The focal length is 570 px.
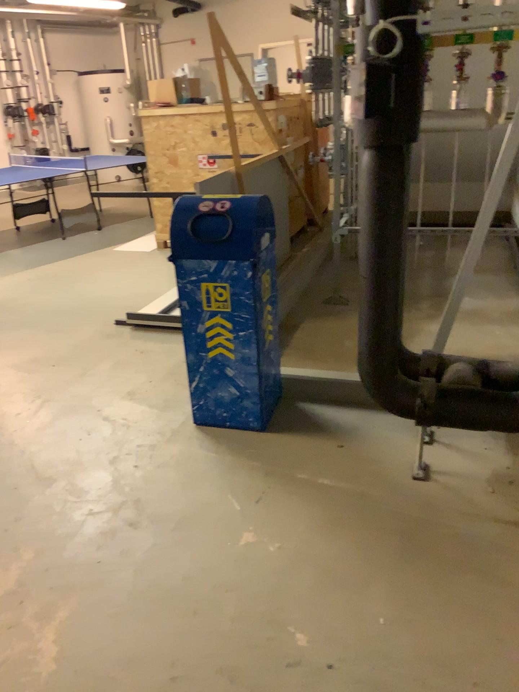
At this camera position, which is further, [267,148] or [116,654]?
[267,148]

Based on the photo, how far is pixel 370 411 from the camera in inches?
111

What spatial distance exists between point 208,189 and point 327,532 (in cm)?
274

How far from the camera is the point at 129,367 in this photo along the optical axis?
11.3 ft

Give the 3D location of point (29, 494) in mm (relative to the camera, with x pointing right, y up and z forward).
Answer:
(-948, -648, 2367)

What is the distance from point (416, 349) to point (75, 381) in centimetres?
204

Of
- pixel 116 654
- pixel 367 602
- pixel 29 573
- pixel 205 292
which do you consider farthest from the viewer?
pixel 205 292

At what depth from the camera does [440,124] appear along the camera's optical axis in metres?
3.43

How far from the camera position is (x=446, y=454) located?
2.48 m

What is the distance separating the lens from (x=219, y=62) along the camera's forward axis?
3895 mm

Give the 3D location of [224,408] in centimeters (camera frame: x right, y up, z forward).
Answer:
(-16, -33, 272)

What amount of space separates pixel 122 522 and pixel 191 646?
64 cm

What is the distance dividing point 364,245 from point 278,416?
1.15m

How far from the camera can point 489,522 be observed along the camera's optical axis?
2082mm

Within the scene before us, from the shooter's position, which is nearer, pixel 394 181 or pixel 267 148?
pixel 394 181

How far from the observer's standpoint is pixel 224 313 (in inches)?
99.0

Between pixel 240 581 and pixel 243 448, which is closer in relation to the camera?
pixel 240 581

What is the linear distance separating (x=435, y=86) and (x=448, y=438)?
3077 mm

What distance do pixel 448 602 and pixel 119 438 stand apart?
162cm

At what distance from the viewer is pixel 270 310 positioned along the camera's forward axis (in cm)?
275

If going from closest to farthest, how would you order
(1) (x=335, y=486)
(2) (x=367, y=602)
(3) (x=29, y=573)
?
1. (2) (x=367, y=602)
2. (3) (x=29, y=573)
3. (1) (x=335, y=486)

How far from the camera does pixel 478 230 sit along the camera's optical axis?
107 inches

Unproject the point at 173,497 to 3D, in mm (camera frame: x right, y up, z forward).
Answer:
(-346, -644, 2314)
